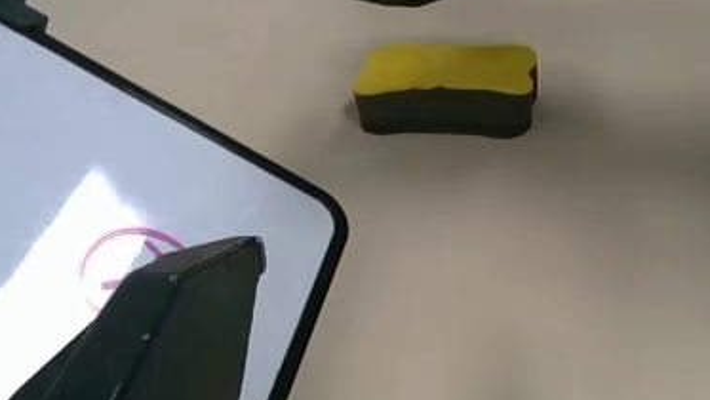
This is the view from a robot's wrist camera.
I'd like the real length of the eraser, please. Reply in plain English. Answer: I'd guess 7.3cm.
